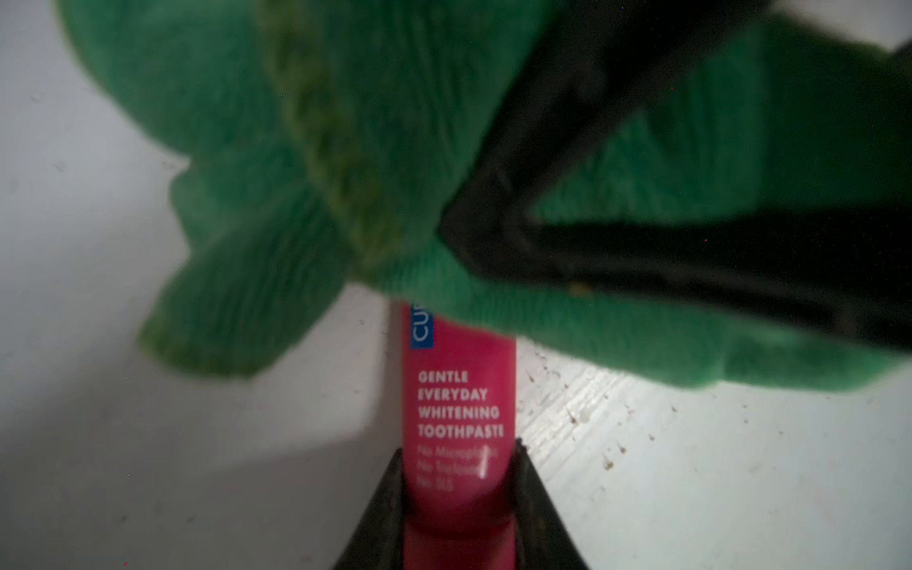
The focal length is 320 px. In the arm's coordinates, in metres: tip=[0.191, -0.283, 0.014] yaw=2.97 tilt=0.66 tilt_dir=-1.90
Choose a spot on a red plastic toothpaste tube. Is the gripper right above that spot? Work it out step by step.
Red plastic toothpaste tube: at (457, 363)
Going straight down, the gripper lands at: (454, 460)
Error right in the image ~ -0.002 m
Error up in the image ~ 0.027 m
Image right, in the arm's axes = (cos(yaw), sin(yaw)) = (cos(2.97), sin(2.97)) = (-0.985, 0.171)
Image up, in the arm's axes = (-sin(yaw), cos(yaw)) = (-0.171, -0.985)
Move = error right * image right + error up * image up = -0.002 * (-0.985, 0.171) + 0.027 * (-0.171, -0.985) = (-0.003, -0.027) m
Target = tip + move = (0.191, -0.283) + (-0.003, -0.027) = (0.188, -0.310) m
Length of the move = sqrt((-0.003)**2 + (-0.027)**2) = 0.027 m
Lined up (within 0.02 m)? 0.027 >= 0.02, so no
